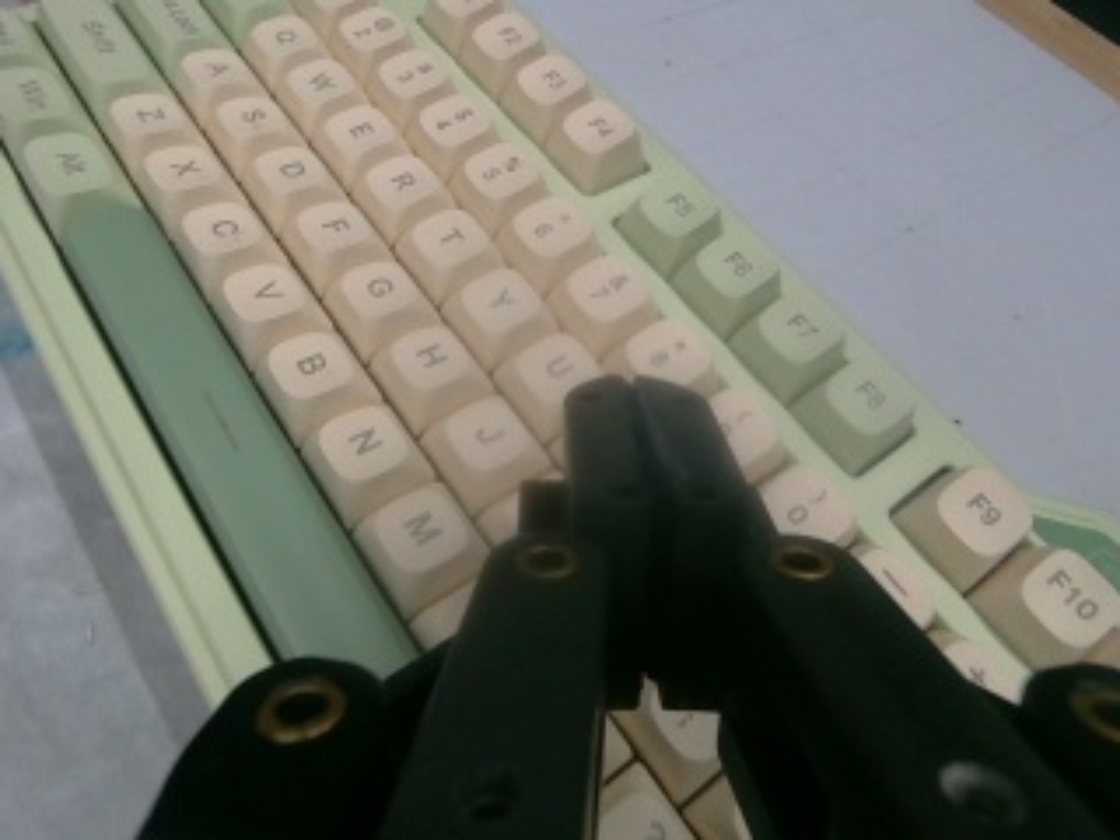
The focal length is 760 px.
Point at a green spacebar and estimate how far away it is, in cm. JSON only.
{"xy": [323, 610], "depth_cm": 11.5}
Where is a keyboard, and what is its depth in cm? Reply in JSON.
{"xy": [348, 232], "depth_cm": 15.3}
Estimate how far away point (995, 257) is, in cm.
23.7
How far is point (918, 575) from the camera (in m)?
0.131
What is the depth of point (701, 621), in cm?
8.1
